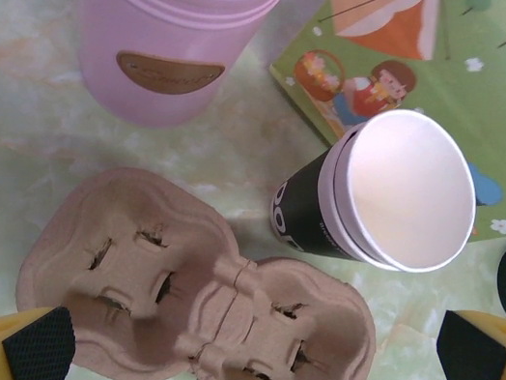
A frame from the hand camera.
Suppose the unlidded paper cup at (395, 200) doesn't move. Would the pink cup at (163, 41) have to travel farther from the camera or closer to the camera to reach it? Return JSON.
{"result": "farther"}

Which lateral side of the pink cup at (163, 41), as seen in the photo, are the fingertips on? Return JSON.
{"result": "right"}

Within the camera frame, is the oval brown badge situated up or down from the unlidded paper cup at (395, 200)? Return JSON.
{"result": "up"}

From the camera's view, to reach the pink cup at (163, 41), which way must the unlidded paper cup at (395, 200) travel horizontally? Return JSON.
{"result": "left"}

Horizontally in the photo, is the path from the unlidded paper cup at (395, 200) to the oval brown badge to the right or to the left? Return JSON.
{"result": "left"}

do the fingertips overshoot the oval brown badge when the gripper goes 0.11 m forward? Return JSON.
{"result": false}

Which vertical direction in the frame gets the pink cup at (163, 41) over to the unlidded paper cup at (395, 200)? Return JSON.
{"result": "down"}

